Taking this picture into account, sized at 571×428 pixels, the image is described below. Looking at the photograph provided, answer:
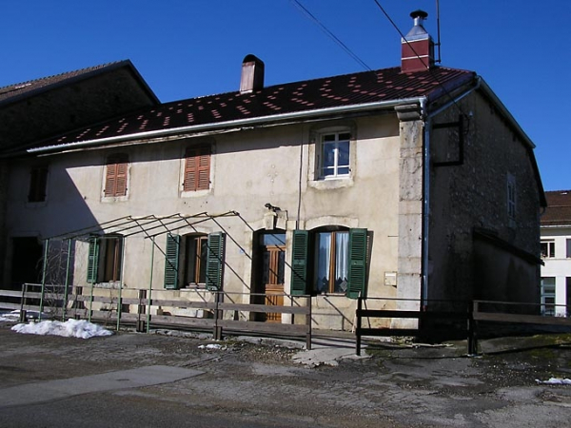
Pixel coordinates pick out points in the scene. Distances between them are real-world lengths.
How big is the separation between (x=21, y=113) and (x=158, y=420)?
16.5 meters

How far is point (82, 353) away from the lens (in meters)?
11.0

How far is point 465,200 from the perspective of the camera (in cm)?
1498

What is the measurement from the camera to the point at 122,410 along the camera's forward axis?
652 cm

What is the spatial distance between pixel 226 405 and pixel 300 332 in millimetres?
4188

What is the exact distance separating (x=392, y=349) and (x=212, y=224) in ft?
20.2

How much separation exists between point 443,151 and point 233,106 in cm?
659

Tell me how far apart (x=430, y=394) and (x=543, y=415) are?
148 cm

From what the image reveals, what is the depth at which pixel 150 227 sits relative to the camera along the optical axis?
640 inches

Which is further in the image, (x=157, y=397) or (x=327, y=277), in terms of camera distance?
(x=327, y=277)

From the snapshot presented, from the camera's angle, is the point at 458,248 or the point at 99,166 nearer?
the point at 458,248

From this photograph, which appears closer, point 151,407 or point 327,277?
point 151,407

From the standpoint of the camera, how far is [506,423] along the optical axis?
6.45 meters

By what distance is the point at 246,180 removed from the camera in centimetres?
1498

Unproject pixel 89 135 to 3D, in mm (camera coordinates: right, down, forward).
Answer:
(-5922, -2378, 18344)

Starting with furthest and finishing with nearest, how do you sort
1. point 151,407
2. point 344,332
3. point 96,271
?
point 96,271 → point 344,332 → point 151,407

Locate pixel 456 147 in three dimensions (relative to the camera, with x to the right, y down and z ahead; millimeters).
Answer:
(4137, -1602, 14672)

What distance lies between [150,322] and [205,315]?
187cm

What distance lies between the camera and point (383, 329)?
1098 cm

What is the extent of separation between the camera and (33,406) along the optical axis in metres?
6.61

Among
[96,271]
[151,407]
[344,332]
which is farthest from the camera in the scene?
[96,271]

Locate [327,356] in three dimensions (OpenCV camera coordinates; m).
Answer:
(0.72, 2.43, 10.36)

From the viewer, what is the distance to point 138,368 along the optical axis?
957 centimetres
